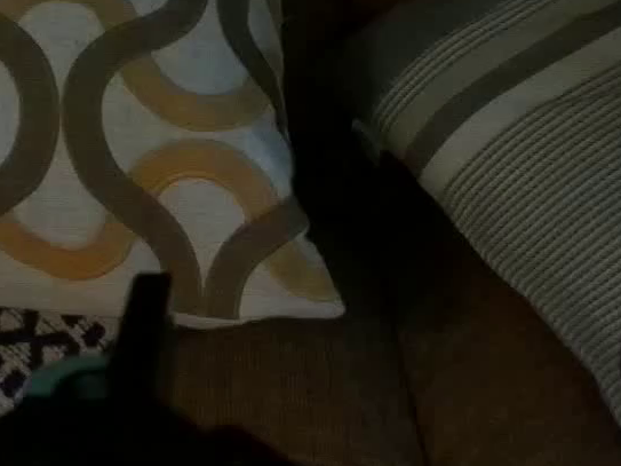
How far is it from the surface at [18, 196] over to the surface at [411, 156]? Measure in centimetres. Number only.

37.8

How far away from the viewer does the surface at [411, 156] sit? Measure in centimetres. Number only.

73.6

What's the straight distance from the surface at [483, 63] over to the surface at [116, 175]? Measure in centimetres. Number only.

37.6

